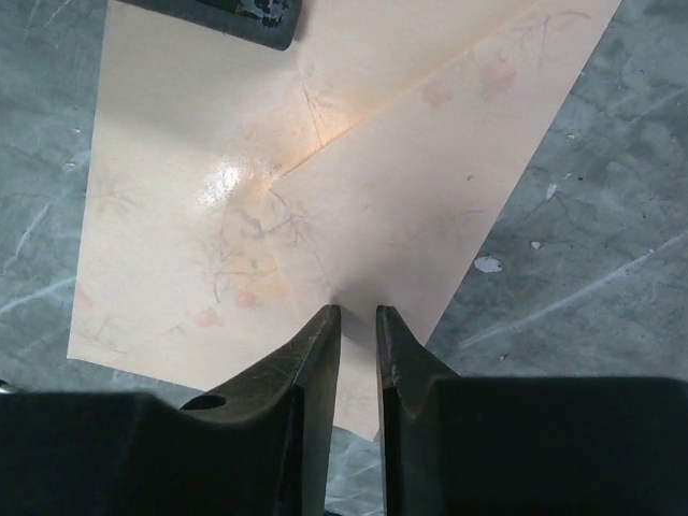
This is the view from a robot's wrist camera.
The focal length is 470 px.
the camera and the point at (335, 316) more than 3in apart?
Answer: Yes.
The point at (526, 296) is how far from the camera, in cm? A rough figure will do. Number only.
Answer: 15
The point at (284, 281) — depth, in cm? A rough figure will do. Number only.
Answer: 15
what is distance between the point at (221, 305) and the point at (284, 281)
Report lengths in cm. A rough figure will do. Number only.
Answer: 2
